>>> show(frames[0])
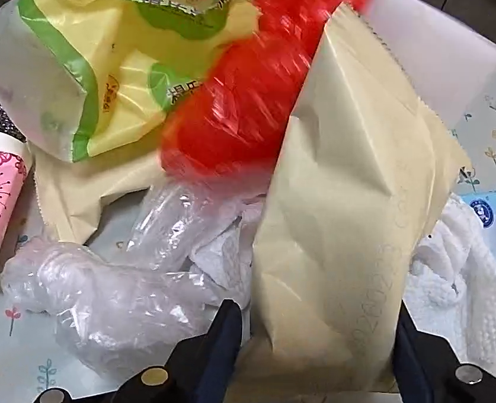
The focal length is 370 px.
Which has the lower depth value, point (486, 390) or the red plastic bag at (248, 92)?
Point (486, 390)

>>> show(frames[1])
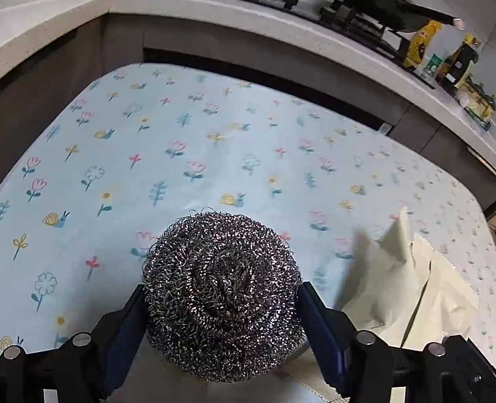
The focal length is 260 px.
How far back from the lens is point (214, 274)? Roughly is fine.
Around 100 millimetres

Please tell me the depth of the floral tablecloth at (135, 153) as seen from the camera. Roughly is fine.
Around 209 millimetres

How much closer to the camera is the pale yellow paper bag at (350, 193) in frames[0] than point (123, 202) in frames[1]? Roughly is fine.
75 millimetres

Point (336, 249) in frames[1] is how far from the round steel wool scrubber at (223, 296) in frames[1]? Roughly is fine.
Around 132 millimetres

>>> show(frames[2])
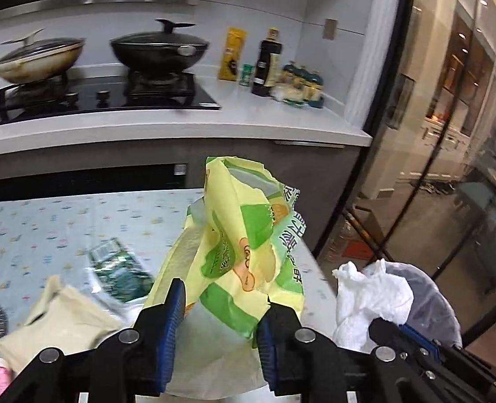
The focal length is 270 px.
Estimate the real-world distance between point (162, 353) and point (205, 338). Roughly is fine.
Around 26 millimetres

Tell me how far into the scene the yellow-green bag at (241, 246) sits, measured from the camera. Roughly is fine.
Around 102 millimetres

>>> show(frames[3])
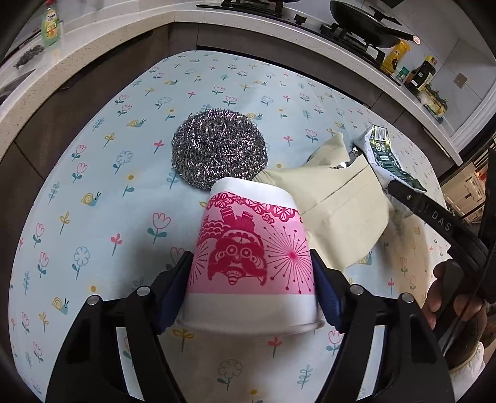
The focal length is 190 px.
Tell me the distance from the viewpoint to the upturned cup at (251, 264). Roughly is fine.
Around 83 millimetres

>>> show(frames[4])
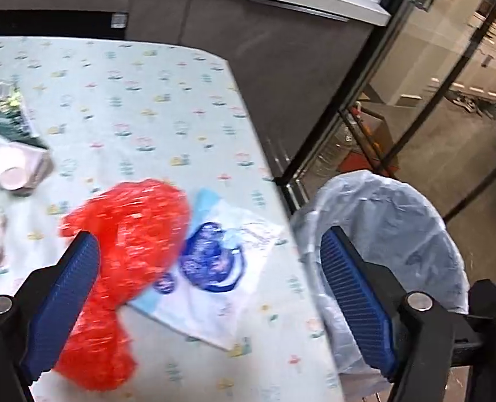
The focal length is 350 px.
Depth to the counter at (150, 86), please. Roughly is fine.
Around 408 millimetres

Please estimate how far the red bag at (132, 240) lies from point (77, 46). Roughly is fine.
Around 333 millimetres

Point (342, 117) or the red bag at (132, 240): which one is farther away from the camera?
Point (342, 117)

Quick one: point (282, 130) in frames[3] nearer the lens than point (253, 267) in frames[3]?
No

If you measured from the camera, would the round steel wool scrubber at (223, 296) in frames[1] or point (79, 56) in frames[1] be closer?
The round steel wool scrubber at (223, 296) in frames[1]

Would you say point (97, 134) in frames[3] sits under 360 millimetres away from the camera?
Yes

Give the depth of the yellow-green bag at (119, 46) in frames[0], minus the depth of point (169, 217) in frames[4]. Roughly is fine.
-100 millimetres

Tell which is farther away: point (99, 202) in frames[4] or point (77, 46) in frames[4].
Point (77, 46) in frames[4]

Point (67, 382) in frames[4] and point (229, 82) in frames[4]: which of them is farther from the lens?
Point (229, 82) in frames[4]

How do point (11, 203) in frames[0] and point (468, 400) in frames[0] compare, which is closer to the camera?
Point (468, 400) in frames[0]

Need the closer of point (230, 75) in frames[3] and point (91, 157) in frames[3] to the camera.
Point (91, 157) in frames[3]

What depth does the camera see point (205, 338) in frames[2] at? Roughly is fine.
Around 90 millimetres

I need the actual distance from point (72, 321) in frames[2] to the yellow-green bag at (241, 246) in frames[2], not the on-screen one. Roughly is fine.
Around 249 millimetres

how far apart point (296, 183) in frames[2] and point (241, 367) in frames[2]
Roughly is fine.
Around 844 millimetres

